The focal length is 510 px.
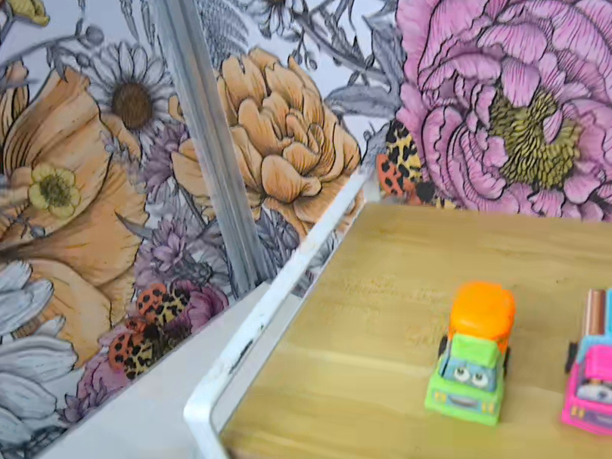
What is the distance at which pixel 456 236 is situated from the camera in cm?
30.3

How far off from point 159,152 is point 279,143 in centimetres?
16.9

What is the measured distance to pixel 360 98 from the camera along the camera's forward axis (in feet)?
2.039

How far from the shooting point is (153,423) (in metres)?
0.679

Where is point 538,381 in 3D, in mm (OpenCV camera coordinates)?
(100, 61, 200)

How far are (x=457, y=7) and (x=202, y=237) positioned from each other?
0.526m

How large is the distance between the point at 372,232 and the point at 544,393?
0.152m

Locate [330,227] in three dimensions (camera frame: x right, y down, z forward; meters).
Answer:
(0.015, 0.001, 0.287)

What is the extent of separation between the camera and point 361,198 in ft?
1.166

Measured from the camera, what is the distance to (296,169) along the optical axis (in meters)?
0.761

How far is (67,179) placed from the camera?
0.705m

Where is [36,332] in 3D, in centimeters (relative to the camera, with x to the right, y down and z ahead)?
(-33.8, 13.1, 71.0)

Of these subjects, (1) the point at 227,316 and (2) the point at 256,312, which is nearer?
(2) the point at 256,312

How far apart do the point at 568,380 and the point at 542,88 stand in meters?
0.345

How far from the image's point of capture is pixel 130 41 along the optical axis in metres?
0.731

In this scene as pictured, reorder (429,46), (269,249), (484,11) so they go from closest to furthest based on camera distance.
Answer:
(484,11), (429,46), (269,249)

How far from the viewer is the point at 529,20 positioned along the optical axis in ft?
1.476

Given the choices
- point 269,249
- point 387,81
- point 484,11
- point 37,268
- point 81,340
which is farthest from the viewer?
point 269,249

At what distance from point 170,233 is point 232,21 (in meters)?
0.294

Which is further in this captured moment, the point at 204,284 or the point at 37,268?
the point at 204,284

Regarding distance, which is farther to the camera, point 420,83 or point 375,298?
point 420,83

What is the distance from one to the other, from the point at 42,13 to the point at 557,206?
0.590m

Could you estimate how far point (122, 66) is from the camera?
729 mm
